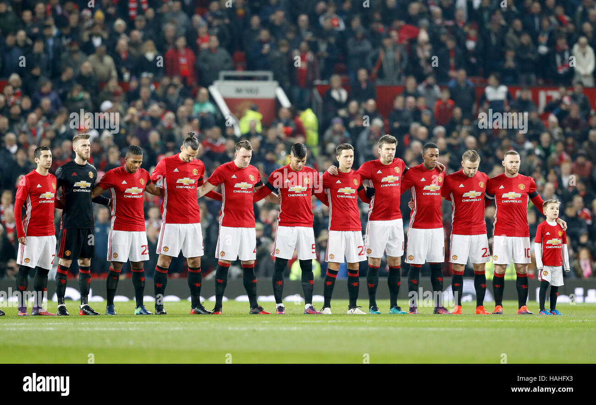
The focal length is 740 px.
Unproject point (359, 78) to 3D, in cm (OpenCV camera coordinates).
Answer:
(172, -345, 2061)

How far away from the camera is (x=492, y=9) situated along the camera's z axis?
23281 mm

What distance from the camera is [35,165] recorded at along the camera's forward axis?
54.8 ft

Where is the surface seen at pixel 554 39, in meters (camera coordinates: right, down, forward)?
(7.91, -5.04, 22.78)

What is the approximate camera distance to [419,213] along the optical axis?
37.4 feet

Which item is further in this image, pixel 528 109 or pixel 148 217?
pixel 528 109

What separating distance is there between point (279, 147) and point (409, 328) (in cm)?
1014

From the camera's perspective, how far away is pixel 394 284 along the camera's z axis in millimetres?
11312

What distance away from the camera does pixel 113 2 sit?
2153cm

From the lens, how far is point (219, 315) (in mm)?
10680

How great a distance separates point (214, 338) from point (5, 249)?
29.6 feet

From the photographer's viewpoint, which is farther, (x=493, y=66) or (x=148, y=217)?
(x=493, y=66)

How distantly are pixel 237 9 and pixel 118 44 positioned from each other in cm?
405

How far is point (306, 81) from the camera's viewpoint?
21.2 metres

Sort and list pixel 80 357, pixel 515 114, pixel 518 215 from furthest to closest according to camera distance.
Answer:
pixel 515 114, pixel 518 215, pixel 80 357

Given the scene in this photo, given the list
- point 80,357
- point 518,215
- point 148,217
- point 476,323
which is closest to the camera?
point 80,357

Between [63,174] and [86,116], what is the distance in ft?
24.2

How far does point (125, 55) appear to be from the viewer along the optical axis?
66.6 feet

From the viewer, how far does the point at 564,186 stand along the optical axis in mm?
18781

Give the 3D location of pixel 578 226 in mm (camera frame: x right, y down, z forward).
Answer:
(6650, 576, 17562)

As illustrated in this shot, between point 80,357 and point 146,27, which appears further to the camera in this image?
point 146,27

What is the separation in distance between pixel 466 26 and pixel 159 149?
11.0 m

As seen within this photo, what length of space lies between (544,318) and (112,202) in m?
6.53
